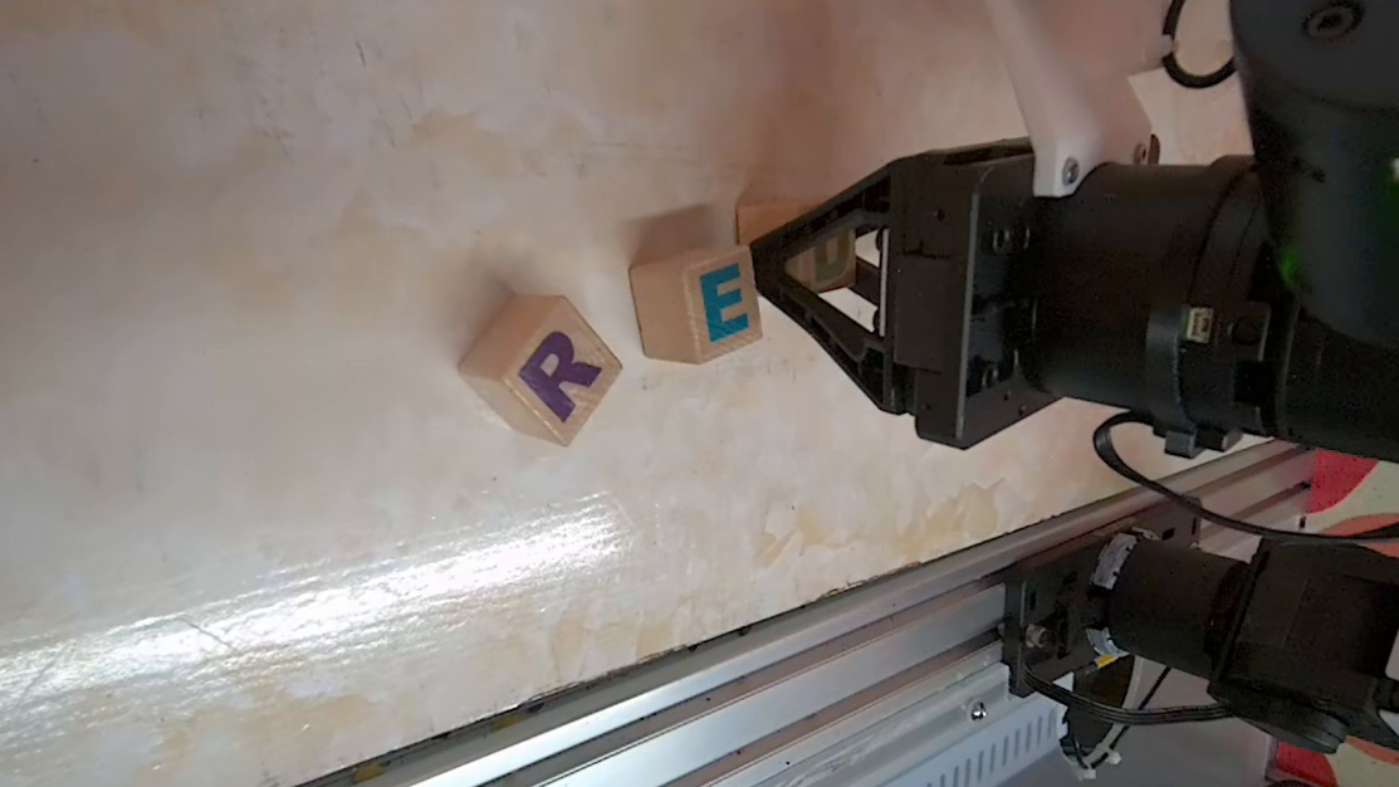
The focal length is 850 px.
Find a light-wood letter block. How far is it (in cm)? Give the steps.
Position in the image: (695, 294)
Opposite edges: (638, 317), (756, 295)
Apparent span = sqrt((756 - 638)^2 + (317 - 295)^2) = 120 px
True span: about 3.8 cm
Depth = focal length * true span / apparent span = 850 * 3.8 / 120 = 26.9 cm
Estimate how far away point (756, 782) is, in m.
0.35
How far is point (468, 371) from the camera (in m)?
0.24
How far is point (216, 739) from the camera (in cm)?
22.7
